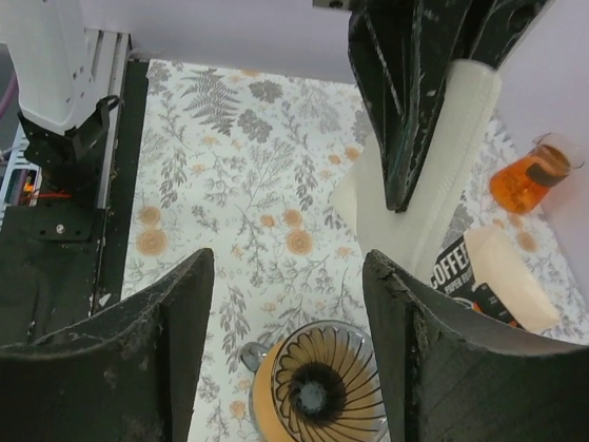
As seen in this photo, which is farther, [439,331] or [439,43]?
[439,43]

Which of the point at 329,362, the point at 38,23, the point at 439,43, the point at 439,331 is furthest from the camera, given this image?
the point at 329,362

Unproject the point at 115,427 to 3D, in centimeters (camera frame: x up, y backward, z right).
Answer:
(-3.4, -6.8, -3.0)

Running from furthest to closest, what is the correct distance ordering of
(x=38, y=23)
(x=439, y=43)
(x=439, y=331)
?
(x=38, y=23) > (x=439, y=43) > (x=439, y=331)

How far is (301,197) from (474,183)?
1.099 ft

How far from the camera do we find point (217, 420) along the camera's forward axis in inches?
18.13

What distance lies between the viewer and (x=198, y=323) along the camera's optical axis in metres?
0.126

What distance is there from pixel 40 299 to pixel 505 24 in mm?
520

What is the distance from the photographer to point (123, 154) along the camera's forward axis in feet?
1.982

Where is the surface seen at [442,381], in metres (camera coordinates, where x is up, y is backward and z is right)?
(-0.029, -0.075, 0.027)

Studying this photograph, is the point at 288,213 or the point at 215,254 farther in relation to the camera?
the point at 288,213

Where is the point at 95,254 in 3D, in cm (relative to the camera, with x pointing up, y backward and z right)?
(-4.2, -51.6, -25.0)

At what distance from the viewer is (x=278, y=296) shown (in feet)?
1.802

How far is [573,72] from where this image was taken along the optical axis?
2.276 feet

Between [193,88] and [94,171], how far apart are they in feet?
0.788

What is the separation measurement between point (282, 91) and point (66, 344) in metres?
0.721

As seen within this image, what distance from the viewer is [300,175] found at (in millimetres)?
659

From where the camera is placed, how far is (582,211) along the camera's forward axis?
682mm

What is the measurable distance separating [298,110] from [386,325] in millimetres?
653

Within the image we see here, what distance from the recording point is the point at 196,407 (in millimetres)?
461

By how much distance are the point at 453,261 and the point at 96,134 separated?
1.529ft

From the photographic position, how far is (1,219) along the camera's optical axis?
0.507 meters

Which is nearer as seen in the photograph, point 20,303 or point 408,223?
point 408,223
